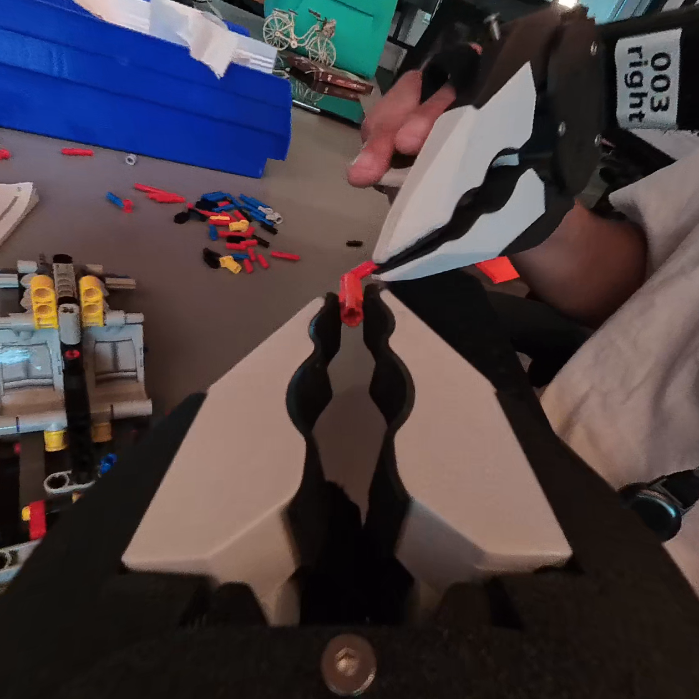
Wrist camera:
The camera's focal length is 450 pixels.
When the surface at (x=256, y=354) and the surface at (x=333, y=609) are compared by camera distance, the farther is the surface at (x=333, y=609).
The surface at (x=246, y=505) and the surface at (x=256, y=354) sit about 4.3 cm from each other.
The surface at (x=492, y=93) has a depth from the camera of 16.2 cm.
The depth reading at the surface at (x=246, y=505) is 7.2 cm.
